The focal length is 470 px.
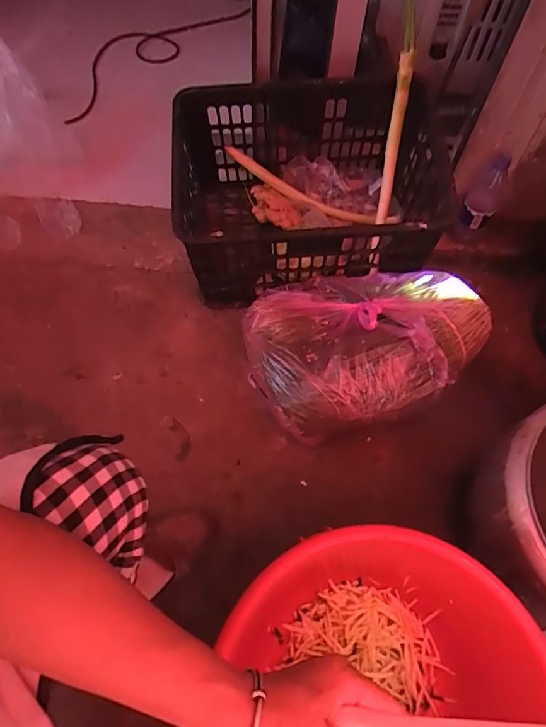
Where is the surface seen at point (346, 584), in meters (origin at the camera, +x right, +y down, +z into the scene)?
(0.119, 0.359, 0.755)

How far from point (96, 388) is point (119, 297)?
217mm

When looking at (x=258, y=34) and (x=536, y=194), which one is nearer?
(x=258, y=34)

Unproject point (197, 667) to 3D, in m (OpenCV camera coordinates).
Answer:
(-0.050, 0.201, 0.308)

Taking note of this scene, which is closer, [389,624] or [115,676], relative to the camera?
[115,676]

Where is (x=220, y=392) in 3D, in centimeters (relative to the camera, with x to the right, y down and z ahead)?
(-10.3, 5.8, 92.2)

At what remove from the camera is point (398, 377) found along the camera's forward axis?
2.376 ft

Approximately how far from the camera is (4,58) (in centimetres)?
107.4

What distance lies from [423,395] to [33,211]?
94.2 centimetres

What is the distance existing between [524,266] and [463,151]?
0.29 m

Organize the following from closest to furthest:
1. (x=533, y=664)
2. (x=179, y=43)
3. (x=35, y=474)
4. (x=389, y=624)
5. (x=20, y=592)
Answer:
(x=20, y=592) → (x=35, y=474) → (x=533, y=664) → (x=389, y=624) → (x=179, y=43)

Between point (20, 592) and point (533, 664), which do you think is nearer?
point (20, 592)

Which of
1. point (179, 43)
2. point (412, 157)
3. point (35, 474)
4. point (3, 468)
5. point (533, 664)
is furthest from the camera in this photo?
point (179, 43)

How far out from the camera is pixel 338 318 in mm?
780

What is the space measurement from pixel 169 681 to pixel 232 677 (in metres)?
0.04

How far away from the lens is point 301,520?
0.83m

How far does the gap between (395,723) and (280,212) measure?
87.3 centimetres

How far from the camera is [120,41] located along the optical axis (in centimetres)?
113.9

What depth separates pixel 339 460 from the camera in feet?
2.89

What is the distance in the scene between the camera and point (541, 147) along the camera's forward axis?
86.6cm

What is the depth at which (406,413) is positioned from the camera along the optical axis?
746mm

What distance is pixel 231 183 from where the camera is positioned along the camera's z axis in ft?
3.53

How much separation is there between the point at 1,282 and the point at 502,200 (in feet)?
3.49
